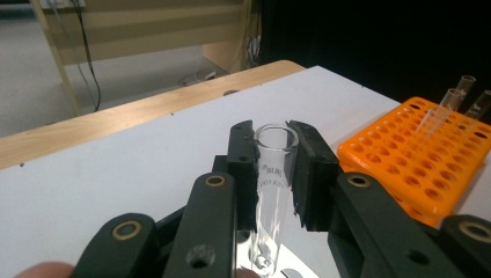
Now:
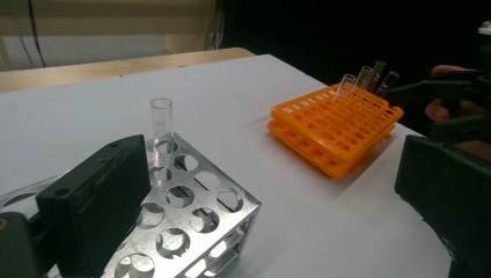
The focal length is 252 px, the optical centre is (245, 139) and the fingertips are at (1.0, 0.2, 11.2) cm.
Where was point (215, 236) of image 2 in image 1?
out of view
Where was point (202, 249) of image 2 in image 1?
out of view
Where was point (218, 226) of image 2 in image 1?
out of view
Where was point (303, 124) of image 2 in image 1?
[380, 168]
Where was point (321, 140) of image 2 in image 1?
[405, 190]
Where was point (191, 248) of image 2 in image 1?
out of view
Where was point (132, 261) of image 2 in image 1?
out of view
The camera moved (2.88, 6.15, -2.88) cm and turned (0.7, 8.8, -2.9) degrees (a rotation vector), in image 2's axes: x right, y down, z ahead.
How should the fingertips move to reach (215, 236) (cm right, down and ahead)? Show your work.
Same point in image 1: out of view, so can't triangulate
Depth by eye ≈ 15.1 cm
Right of the camera = (x - centre x) * depth / focal length = (215 - 245) * 15.1 / 252 = -1.8 cm
Down from the camera = (y - centre y) * depth / focal length = (236 - 139) * 15.1 / 252 = 5.8 cm
From the fingertips = (right, down, depth) - fingertips = (-1.8, 5.8, 15.1) - (1.0, 0.2, 11.2) = (-2.8, 5.6, 3.9) cm
Between the fingers? no
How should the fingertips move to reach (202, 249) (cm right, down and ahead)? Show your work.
Same point in image 1: out of view, so can't triangulate
Depth by eye ≈ 14.3 cm
Right of the camera = (x - centre x) * depth / focal length = (202 - 245) * 14.3 / 252 = -2.4 cm
Down from the camera = (y - centre y) * depth / focal length = (249 - 139) * 14.3 / 252 = 6.2 cm
From the fingertips = (right, down, depth) - fingertips = (-2.4, 6.2, 14.3) - (1.0, 0.2, 11.2) = (-3.4, 6.0, 3.1) cm
Between the fingers? no
